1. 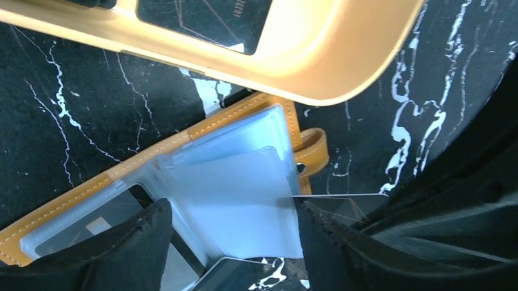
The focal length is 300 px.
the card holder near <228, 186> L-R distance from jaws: 0.3 cm to the left
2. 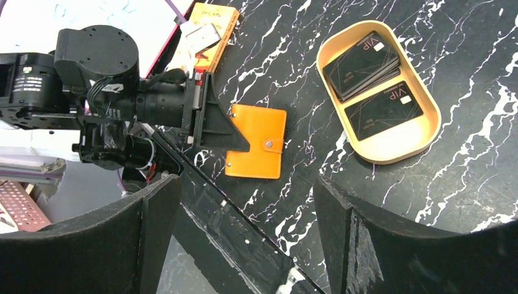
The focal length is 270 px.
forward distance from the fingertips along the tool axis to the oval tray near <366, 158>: 11.8 cm
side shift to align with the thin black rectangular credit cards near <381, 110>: 17.5 cm to the right
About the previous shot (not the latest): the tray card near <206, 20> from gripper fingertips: 8.3 cm
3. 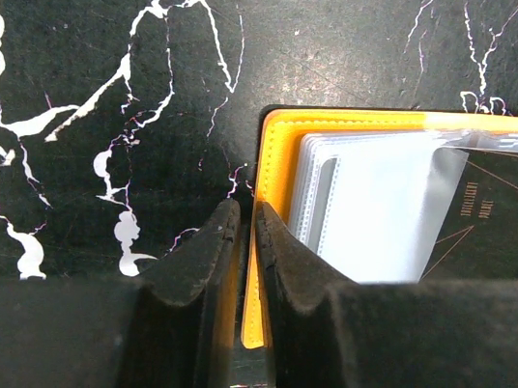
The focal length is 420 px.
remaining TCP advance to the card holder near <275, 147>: 1.1 cm
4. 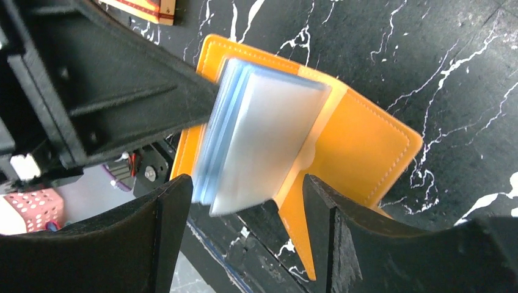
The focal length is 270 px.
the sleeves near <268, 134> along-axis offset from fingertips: 2.2 cm
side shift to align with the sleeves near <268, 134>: 1.4 cm to the right
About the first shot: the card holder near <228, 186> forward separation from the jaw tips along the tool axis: 1.2 cm
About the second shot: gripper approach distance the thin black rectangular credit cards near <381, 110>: 18.3 cm
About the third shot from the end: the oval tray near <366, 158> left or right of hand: right
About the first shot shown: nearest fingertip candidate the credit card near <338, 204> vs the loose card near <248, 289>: the credit card
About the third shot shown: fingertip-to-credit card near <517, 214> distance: 9.6 cm
